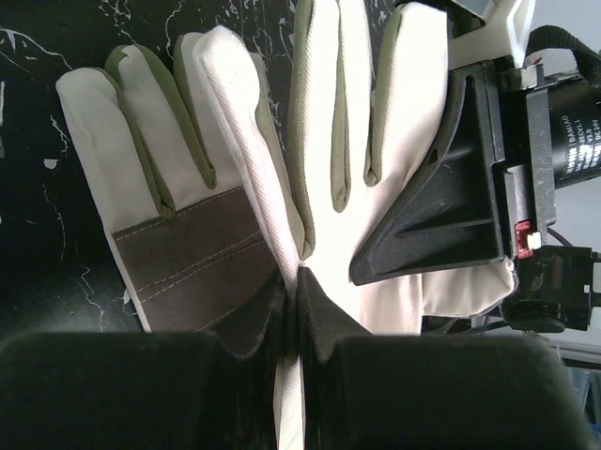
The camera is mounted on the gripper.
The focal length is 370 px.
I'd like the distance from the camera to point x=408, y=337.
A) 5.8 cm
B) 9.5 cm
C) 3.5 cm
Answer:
C
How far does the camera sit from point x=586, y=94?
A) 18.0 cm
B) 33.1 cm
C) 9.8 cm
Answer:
A
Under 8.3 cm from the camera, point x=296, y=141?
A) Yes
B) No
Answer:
B
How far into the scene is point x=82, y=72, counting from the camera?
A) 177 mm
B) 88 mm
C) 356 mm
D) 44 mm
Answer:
A
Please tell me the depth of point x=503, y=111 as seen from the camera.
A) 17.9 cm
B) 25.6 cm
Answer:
A
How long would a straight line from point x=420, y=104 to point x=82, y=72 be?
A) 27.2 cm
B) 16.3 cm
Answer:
B
